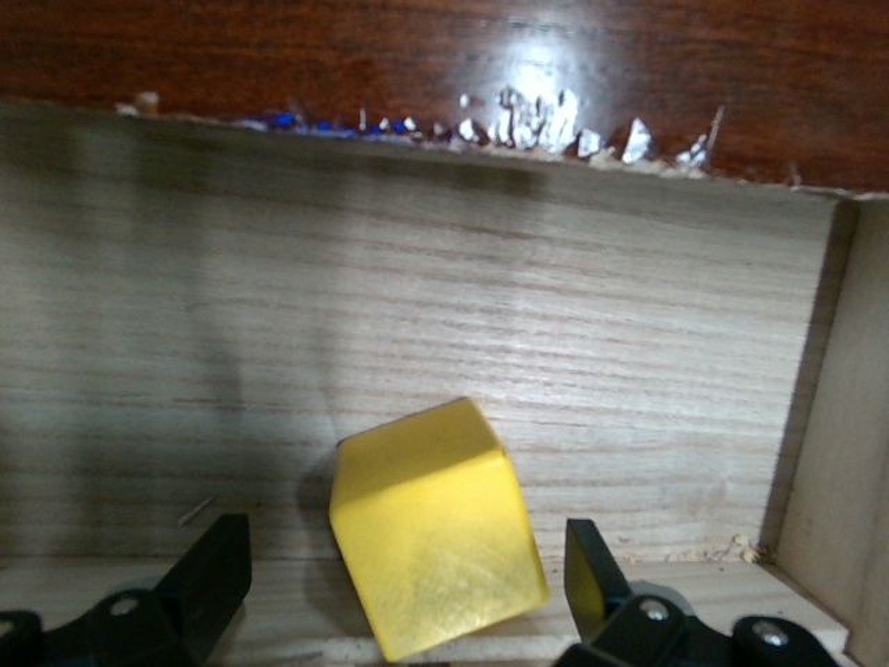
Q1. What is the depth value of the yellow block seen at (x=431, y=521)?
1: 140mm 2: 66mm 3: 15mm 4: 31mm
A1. 1

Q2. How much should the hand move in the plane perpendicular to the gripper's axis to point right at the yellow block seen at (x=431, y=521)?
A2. 6mm right, 14mm up

